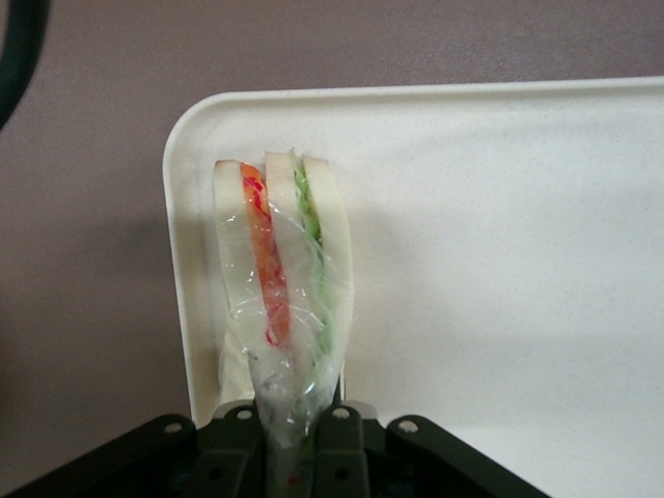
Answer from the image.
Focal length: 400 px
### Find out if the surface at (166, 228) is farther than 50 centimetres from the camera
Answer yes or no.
no

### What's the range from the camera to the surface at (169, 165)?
17.8 centimetres

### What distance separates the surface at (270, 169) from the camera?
17.1 centimetres

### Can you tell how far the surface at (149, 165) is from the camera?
19.0 centimetres

